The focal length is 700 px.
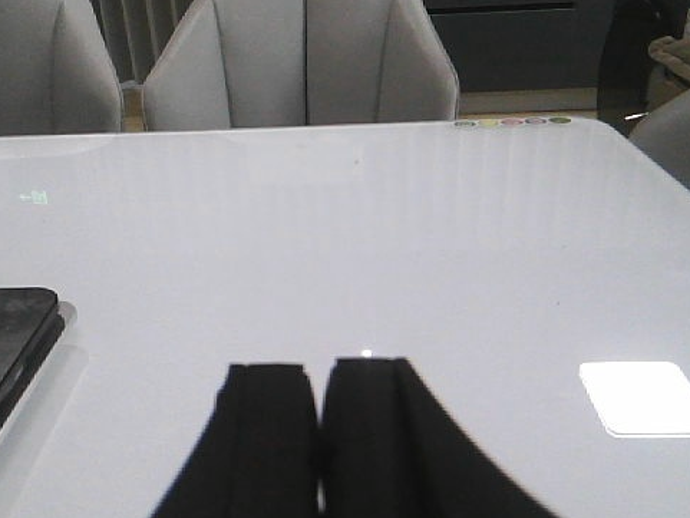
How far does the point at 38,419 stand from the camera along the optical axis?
0.393m

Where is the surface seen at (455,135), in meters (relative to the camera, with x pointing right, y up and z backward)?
(0.127, 0.142, -0.814)

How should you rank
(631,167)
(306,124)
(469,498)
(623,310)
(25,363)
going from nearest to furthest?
(469,498), (25,363), (623,310), (631,167), (306,124)

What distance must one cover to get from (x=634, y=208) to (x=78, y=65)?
2.696 ft

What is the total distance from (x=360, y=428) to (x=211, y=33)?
1.089 m

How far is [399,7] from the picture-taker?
3.494 ft

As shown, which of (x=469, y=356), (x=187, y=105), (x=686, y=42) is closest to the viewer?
(x=469, y=356)

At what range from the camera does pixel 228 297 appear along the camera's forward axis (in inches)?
20.05

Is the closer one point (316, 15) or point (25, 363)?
point (25, 363)

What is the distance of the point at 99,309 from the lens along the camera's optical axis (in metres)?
0.497

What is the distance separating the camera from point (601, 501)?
1.131 ft

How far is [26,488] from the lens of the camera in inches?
13.71

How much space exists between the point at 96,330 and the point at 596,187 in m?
0.463

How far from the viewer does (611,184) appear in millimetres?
679

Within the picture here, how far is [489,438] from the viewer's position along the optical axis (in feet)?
1.251

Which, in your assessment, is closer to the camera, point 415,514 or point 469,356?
point 415,514

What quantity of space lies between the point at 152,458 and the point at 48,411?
0.078 meters

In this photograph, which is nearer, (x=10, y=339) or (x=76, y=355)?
(x=10, y=339)

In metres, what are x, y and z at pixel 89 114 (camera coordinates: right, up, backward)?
(-0.390, 0.221, -1.053)

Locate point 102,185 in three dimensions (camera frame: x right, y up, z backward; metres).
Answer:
(-0.248, 0.075, -0.708)

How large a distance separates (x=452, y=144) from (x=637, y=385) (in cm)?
42.5

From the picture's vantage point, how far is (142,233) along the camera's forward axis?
23.86 inches
